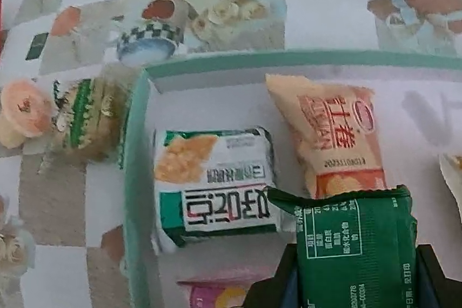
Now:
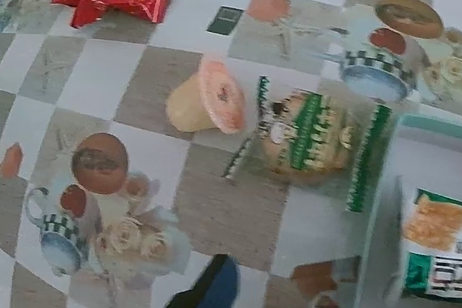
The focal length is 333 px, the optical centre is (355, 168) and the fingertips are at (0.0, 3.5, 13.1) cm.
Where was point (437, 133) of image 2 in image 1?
[188, 75]
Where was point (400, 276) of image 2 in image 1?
[157, 219]
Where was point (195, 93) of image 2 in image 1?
[2, 113]
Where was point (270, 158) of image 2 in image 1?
[60, 145]
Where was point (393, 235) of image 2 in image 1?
[152, 181]
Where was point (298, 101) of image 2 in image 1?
[74, 91]
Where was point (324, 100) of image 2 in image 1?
[92, 82]
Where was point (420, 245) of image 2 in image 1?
[171, 183]
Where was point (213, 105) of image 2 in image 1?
[16, 117]
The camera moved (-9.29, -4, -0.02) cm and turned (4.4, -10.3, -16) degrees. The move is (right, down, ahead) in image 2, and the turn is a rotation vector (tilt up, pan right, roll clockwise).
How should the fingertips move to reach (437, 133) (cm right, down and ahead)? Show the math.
Same point in image 1: (188, 75)
Lens distortion: too large to triangulate
Estimated depth ≈ 18.3 cm
Right of the camera = (x - centre x) × depth / focal length = (437 - 355) × 18.3 / 333 = 4.5 cm
Down from the camera = (y - centre y) × depth / focal length = (133 - 168) × 18.3 / 333 = -1.9 cm
Offset = (right, down, depth) - fingertips = (4.5, -1.9, 18.3) - (0.0, 3.5, 13.1) = (4.5, -5.4, 5.2) cm
Between the fingers? no
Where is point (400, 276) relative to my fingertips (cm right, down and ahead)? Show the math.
Same point in image 1: (157, 219)
Lens distortion: too large to triangulate
Estimated depth ≈ 14.8 cm
Right of the camera ≈ 2.1 cm
Down from the camera ≈ 5.0 cm
Offset = (right, down, depth) - fingertips = (2.1, 5.0, 14.8) - (0.0, 3.5, 13.1) = (2.1, 1.5, 1.7) cm
Between the fingers? no
